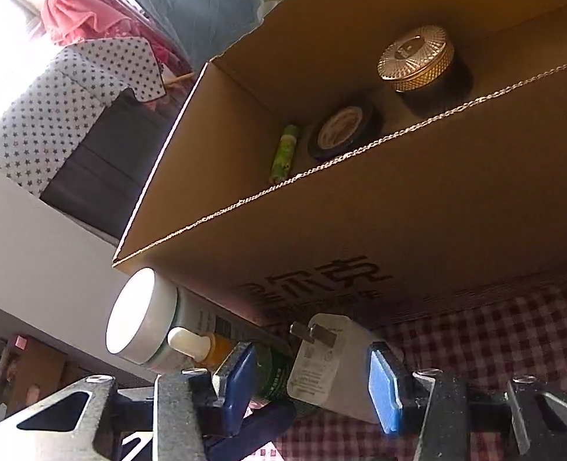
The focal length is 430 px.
Looking at this photo, what's the depth of point (221,324)? (Unit: centimeters) A rough figure will do.

22

Looking at this photo, what's the depth of point (308,219)? (Unit: centimeters) A rough figure will do.

17

Looking at this photo, what's the depth of point (165,150)? (Unit: centimeters) A rough figure will do.

29

Looking at this photo, what's the depth of point (153,293)? (Unit: centimeters) A rough figure will do.

20

Looking at this photo, what's the depth of point (130,135)? (Unit: centimeters) A rough figure will do.

118

Looking at this photo, what's the depth of point (432,45)? (Unit: centimeters) A rough figure will do.

25

I want to know how far point (18,165) is from the camera. (Unit: centimeters) A rough figure will do.

92

